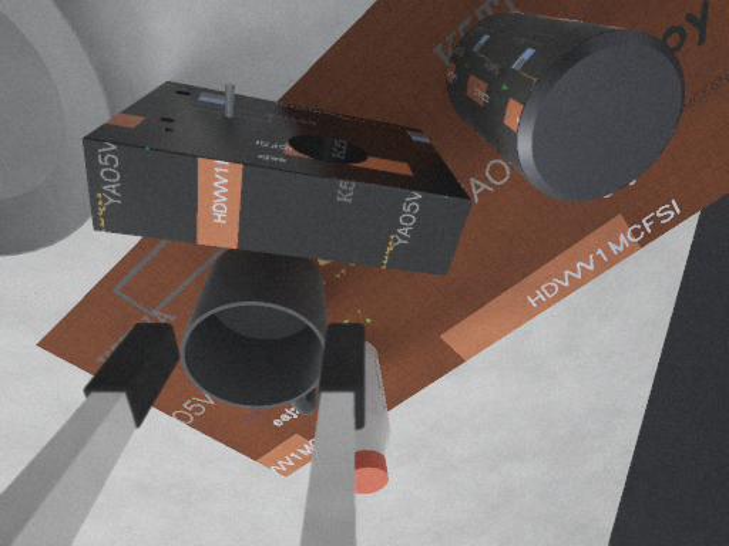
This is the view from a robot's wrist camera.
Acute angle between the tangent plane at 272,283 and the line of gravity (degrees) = 0
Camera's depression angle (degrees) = 57
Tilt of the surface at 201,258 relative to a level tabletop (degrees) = 0
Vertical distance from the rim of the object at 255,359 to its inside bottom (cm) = 6.7
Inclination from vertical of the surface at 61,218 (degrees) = 61
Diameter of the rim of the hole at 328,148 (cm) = 3.9
